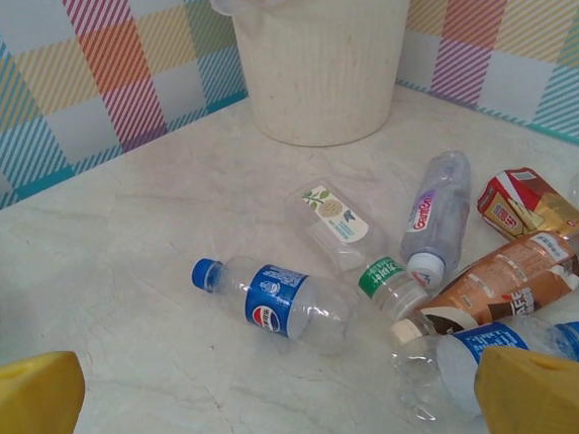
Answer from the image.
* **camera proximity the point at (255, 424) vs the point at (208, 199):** The point at (255, 424).
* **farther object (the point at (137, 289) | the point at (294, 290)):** The point at (137, 289).
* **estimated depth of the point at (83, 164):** 63.5 centimetres.
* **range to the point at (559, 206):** 37.8 centimetres.
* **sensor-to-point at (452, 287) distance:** 33.9 centimetres.
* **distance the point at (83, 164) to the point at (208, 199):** 27.1 centimetres.
